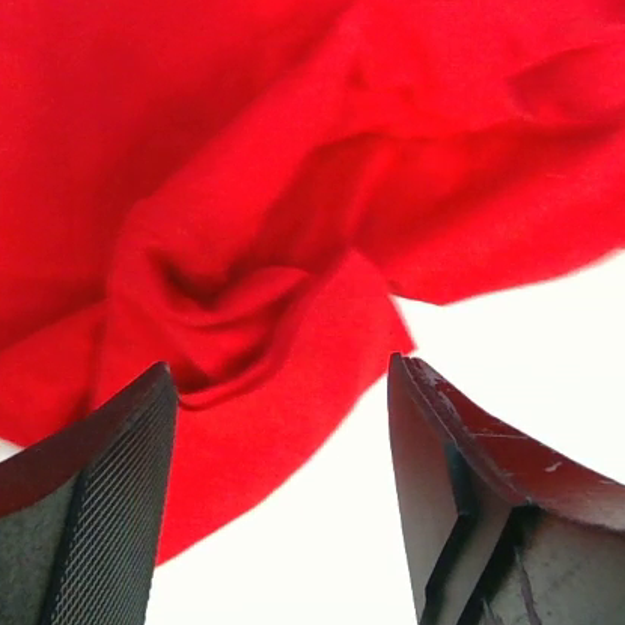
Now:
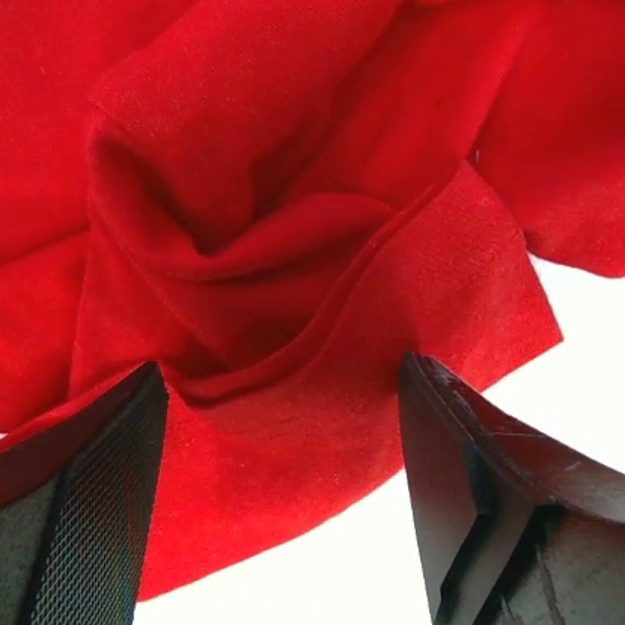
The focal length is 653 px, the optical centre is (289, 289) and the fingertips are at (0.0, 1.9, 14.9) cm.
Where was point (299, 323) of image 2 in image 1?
[258, 351]
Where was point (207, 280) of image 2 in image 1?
[201, 328]
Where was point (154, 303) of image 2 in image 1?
[164, 346]
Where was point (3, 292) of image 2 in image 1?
[41, 348]
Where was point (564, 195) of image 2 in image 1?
[409, 257]
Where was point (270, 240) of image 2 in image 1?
[236, 293]
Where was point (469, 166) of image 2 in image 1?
[351, 244]
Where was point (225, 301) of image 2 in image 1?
[212, 333]
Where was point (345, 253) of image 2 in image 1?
[280, 299]
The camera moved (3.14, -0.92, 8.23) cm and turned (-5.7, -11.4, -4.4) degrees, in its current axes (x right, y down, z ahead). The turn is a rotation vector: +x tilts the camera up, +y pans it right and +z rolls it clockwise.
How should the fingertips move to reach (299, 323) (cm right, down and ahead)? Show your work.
In image 1: (258, 351)
Lens distortion: small
With the camera's turn undone = (258, 351) rotated by (5.7, 11.4, 4.4) degrees = (386, 288)
Parallax in x = 386 - 299 = 87 px
Pixels from centre = 386 - 289 = 97 px
Depth = (focal length * move right - pixels from centre * move ahead) / parallax = (653 * 3.14 - 97 * 8.23) / 87 = (2050.42 - 798.31) / 87 = 1252.11 / 87 = 14.4 cm
Right of the camera = (x - centre x) * depth / focal length = (299 - 289) * 14.4 / 653 = 0.2 cm
Down from the camera = (y - centre y) * depth / focal length = (323 - 289) * 14.4 / 653 = 0.7 cm
Offset = (right, down, depth) - fingertips = (0.2, 0.7, 14.4) - (0.0, 1.9, 14.9) = (0.2, -1.2, -0.5) cm
Between the fingers? maybe
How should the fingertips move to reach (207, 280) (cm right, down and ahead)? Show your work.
In image 1: (201, 328)
Lens distortion: small
With the camera's turn undone = (201, 328) rotated by (5.7, 11.4, 4.4) degrees = (331, 261)
Parallax in x = 331 - 207 = 124 px
Pixels from centre = 331 - 289 = 42 px
Depth = (focal length * move right - pixels from centre * move ahead) / parallax = (653 * 3.14 - 42 * 8.23) / 124 = (2050.42 - 345.66) / 124 = 1704.76 / 124 = 13.7 cm
Right of the camera = (x - centre x) * depth / focal length = (207 - 289) * 13.7 / 653 = -1.7 cm
Down from the camera = (y - centre y) * depth / focal length = (280 - 289) * 13.7 / 653 = -0.2 cm
Offset = (right, down, depth) - fingertips = (-1.7, -0.2, 13.7) - (0.0, 1.9, 14.9) = (-1.7, -2.1, -1.2) cm
Between the fingers? no
